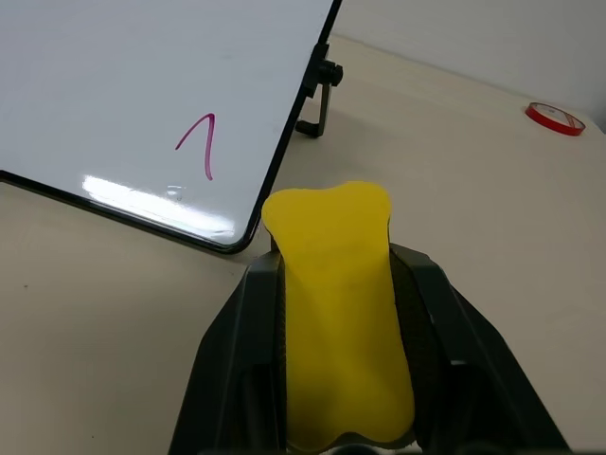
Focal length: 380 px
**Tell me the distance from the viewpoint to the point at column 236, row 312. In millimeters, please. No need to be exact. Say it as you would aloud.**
seventy-two millimetres

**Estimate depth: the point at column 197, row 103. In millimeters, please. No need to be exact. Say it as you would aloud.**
two hundred sixteen millimetres

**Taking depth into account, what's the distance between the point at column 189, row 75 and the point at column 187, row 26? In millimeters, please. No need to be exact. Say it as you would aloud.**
thirty-five millimetres

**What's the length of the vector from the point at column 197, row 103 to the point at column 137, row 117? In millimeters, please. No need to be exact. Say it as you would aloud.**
thirty-five millimetres

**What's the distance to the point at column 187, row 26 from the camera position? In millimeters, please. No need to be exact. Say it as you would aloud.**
two hundred twenty-eight millimetres

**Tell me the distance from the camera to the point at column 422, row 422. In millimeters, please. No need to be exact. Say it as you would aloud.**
seventy-one millimetres

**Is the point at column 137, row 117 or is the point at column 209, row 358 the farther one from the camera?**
the point at column 137, row 117

